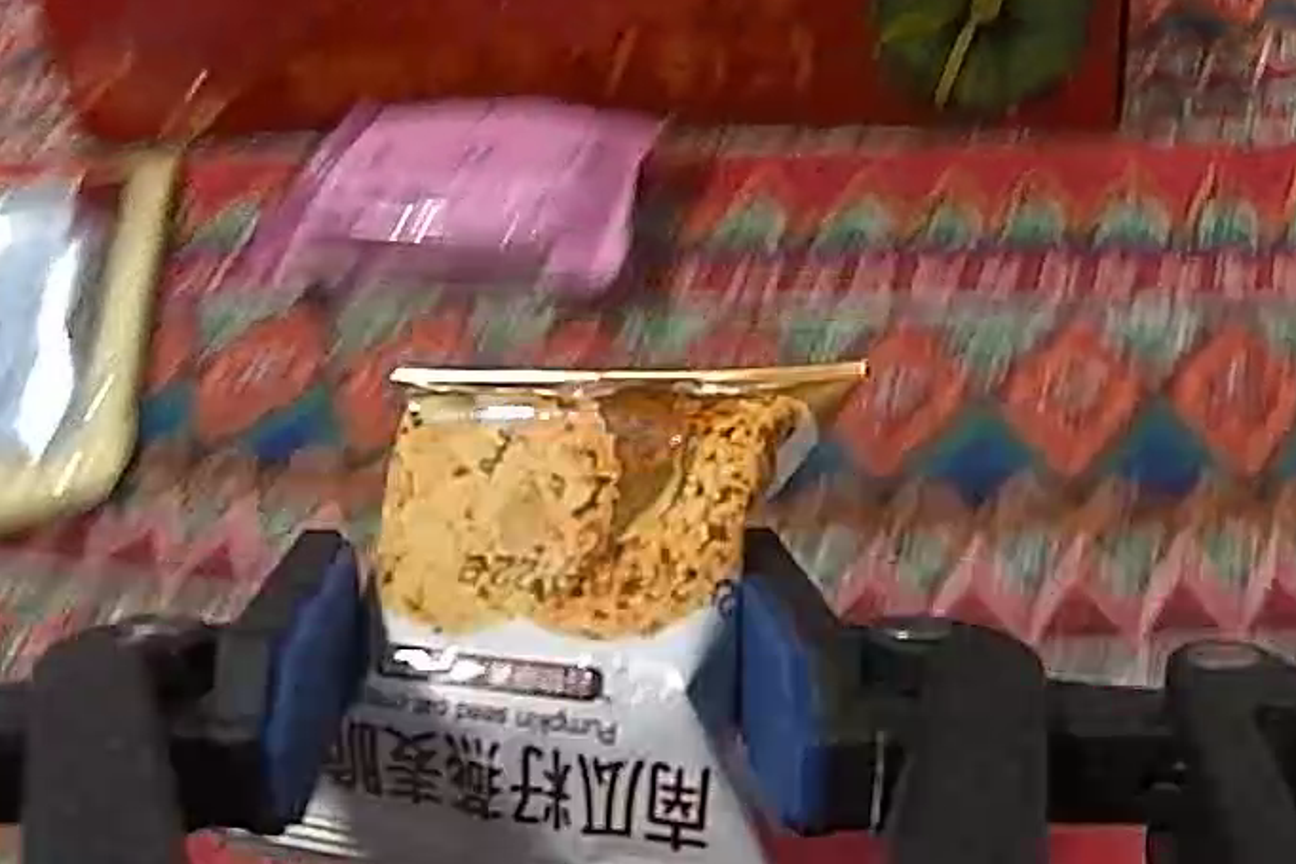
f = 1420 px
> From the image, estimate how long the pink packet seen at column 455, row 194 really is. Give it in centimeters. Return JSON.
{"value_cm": 8.9}
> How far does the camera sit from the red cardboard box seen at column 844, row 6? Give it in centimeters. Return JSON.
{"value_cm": 35.5}
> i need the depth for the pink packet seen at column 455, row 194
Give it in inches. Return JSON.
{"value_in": 13.5}
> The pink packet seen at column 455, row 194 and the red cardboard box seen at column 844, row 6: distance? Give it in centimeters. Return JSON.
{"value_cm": 11.1}
